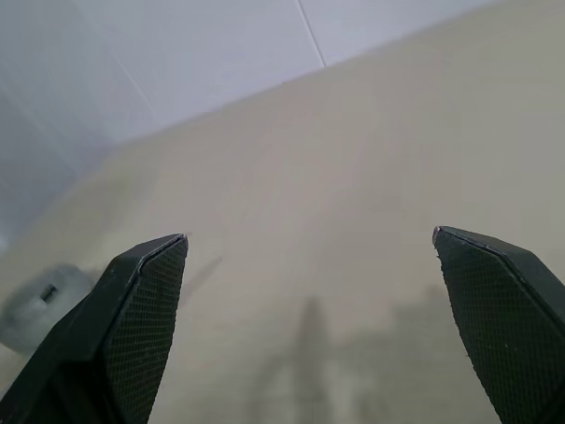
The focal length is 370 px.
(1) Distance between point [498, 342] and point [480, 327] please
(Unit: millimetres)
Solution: 7 millimetres
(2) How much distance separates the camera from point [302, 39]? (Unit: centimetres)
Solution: 60.7 centimetres
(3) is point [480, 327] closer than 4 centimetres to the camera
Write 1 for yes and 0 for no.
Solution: 0
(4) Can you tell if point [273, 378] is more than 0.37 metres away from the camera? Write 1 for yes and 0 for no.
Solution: 0
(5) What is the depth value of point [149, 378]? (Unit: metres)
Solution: 0.074 metres
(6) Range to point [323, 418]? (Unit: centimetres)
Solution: 17.4 centimetres
